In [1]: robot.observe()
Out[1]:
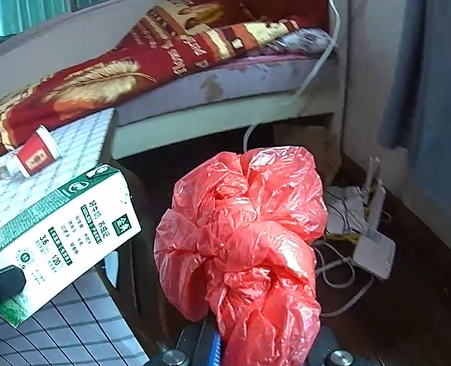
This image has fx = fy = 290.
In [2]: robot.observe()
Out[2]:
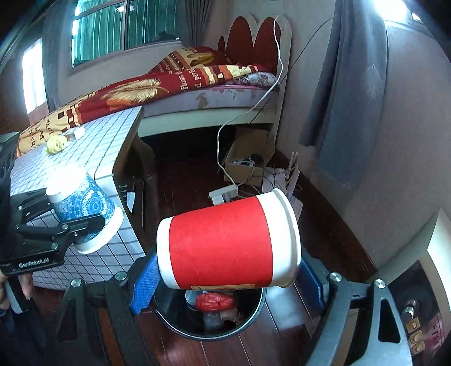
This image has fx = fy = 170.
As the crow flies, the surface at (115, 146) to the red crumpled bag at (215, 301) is 0.437 meters.
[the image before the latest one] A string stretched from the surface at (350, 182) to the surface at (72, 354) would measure 1.005 meters.
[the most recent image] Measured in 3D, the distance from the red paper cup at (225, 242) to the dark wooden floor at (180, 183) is 0.866 meters.
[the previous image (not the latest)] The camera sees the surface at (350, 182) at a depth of 1.009 meters.
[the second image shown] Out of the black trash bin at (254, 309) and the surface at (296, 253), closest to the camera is the surface at (296, 253).
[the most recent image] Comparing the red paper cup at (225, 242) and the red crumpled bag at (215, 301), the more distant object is the red crumpled bag.
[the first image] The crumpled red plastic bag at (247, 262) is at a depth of 0.090 meters.
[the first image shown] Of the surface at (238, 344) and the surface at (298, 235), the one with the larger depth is the surface at (298, 235).
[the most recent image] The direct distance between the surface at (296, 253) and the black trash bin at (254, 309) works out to 0.273 meters.
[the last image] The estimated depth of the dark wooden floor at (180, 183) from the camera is 0.912 meters.
